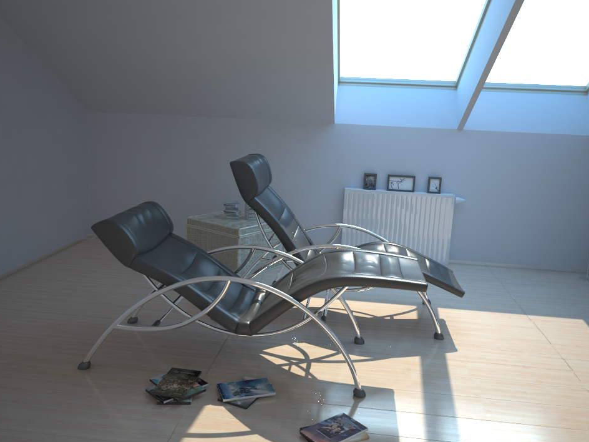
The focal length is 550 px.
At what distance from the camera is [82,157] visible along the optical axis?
6405mm

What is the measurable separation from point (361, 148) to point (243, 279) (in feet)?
10.9

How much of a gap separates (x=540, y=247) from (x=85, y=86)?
5.24 metres

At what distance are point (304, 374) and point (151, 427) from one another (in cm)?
104

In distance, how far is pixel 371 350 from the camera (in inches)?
154

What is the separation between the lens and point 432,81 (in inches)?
244

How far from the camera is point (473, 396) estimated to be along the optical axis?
11.0 ft

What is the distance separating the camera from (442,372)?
3.64 m

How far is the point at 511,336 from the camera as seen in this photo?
4.29 metres

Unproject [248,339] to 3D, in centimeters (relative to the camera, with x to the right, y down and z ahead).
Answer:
(-34, 86, 401)

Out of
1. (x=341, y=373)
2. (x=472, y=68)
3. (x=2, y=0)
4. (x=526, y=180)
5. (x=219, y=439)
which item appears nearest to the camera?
(x=219, y=439)

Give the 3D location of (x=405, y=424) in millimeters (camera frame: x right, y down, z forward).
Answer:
(605, 1103, 3024)

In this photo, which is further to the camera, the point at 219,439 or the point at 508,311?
the point at 508,311

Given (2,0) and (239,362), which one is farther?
(2,0)

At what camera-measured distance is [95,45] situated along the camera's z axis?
200 inches

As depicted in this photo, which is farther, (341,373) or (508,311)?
(508,311)

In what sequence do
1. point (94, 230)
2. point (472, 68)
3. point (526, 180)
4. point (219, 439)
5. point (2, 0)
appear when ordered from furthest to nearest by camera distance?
point (526, 180)
point (472, 68)
point (2, 0)
point (94, 230)
point (219, 439)

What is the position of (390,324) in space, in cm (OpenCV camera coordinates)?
(77, 82, 442)

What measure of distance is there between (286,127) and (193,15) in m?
1.95

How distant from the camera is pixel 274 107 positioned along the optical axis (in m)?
5.90

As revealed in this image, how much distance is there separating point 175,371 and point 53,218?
3253mm

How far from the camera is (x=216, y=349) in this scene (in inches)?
150

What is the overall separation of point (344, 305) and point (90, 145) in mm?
4036
